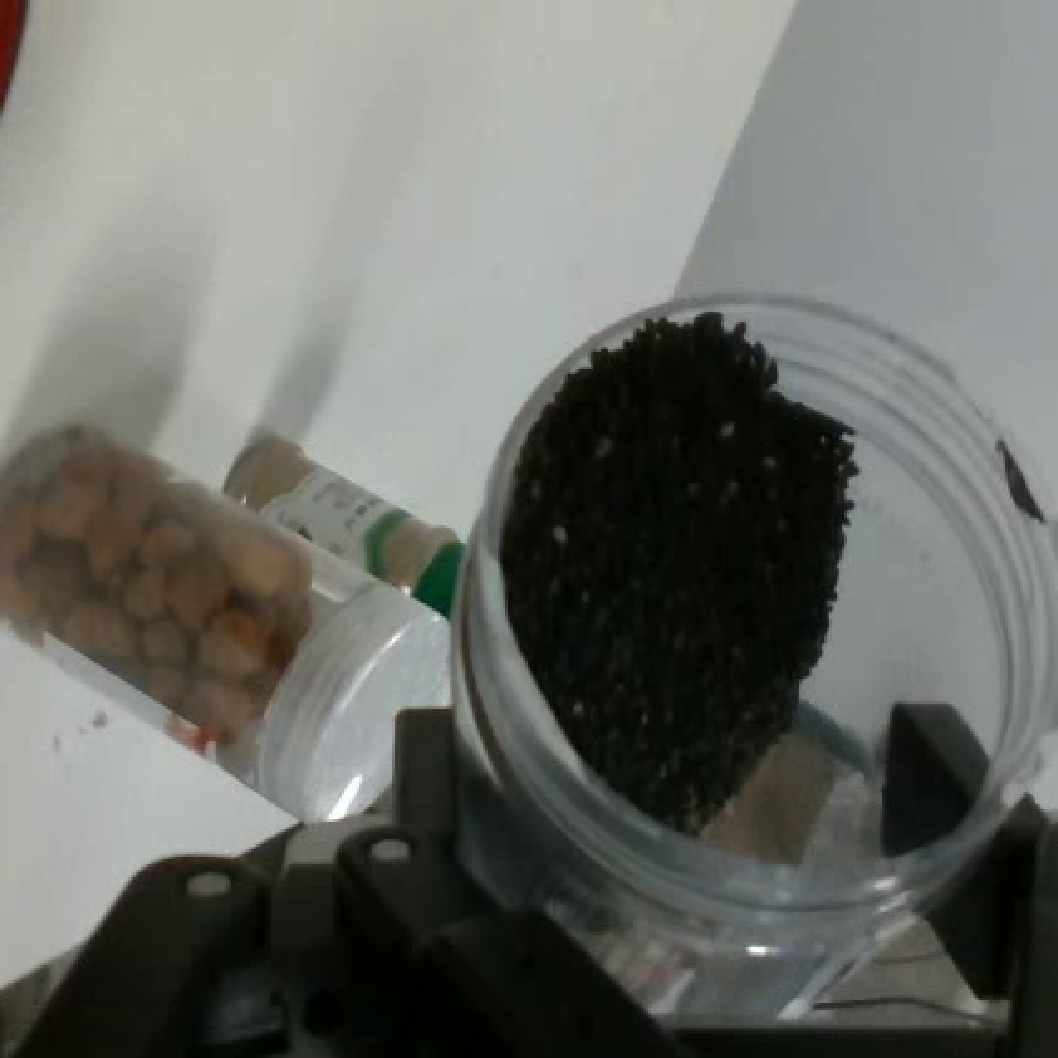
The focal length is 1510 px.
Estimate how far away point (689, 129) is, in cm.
70.8
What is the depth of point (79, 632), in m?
0.40
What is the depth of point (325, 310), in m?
0.51
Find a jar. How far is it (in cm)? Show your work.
Position in the image: (234, 634)
Edge pixels: (140, 716), (262, 522)
Apparent size = sqrt((262 - 140)^2 + (716 - 522)^2) = 229 px
Actual size ≈ 6.0 cm
Depth = focal length * actual size / apparent size = 1510 * 6.0 / 229 = 39.6 cm
